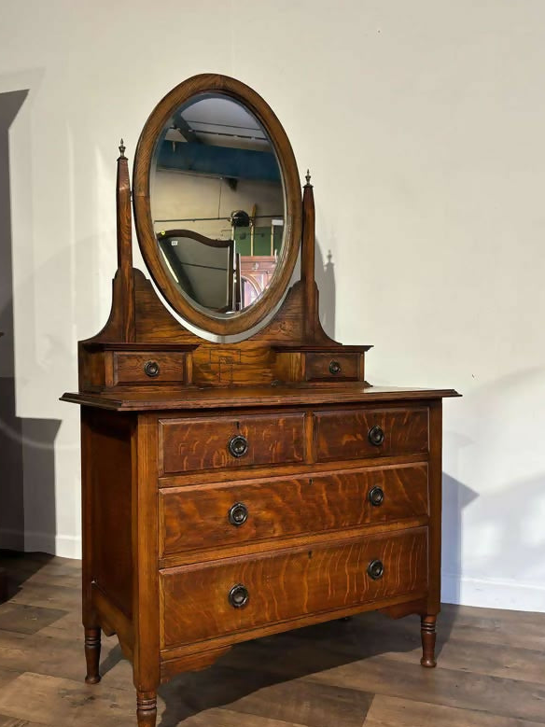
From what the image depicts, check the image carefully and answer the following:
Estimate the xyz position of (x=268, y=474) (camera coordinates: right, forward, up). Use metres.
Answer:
(-0.01, 1.93, -0.31)

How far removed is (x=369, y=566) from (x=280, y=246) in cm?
115

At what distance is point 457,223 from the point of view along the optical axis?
2920mm

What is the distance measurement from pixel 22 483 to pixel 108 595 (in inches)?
71.9

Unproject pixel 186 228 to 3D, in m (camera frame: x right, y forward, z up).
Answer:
(-0.29, 2.35, 0.45)

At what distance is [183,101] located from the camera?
7.61 feet

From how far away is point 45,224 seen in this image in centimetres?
353

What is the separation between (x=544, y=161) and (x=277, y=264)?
1.18 meters

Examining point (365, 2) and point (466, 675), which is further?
point (365, 2)

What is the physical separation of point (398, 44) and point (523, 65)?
51cm

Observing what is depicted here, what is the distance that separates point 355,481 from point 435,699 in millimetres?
704

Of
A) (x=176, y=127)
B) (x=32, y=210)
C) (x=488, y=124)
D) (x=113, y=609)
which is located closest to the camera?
(x=113, y=609)

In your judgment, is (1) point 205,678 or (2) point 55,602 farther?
(2) point 55,602

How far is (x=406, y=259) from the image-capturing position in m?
2.99

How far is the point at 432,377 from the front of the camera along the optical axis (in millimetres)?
2971

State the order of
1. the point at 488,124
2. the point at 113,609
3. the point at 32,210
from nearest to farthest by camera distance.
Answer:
the point at 113,609
the point at 488,124
the point at 32,210

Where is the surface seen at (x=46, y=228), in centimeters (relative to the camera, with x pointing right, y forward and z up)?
(-114, 353, 68)

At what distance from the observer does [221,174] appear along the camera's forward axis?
245 centimetres

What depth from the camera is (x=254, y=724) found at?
1.91 metres

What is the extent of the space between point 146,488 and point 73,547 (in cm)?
199

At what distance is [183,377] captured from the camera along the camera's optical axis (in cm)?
221

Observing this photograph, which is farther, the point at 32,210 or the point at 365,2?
the point at 32,210

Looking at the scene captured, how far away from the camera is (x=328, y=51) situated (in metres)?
3.07
